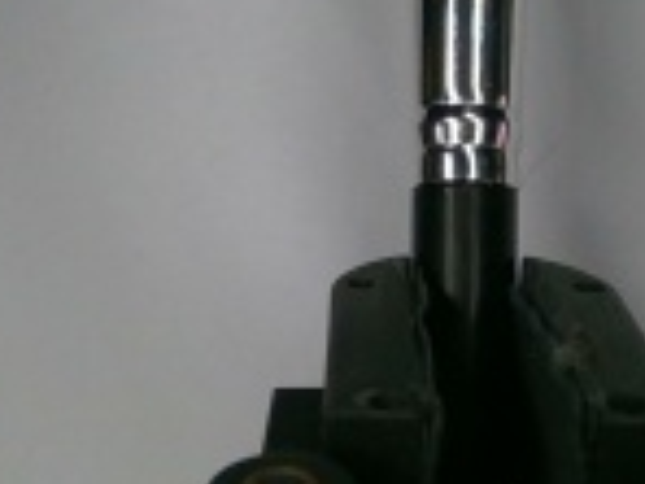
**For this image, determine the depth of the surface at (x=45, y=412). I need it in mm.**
146 mm.

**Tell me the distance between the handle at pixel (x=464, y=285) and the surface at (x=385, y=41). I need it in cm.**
7.5 cm.

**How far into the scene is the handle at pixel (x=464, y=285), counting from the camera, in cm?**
8.8 cm.

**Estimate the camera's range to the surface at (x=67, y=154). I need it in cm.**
15.7 cm.

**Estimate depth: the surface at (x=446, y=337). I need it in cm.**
8.8 cm.

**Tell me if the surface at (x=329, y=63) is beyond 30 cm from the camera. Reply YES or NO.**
NO.

